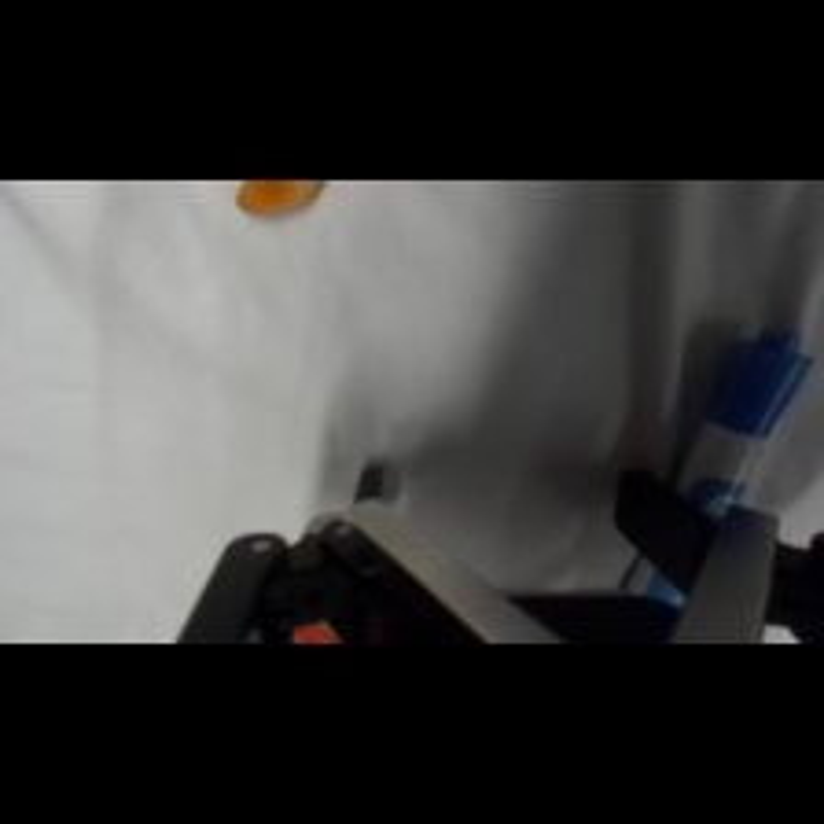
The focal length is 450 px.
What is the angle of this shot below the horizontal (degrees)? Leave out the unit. 72
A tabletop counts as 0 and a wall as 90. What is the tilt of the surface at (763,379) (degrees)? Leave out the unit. 27
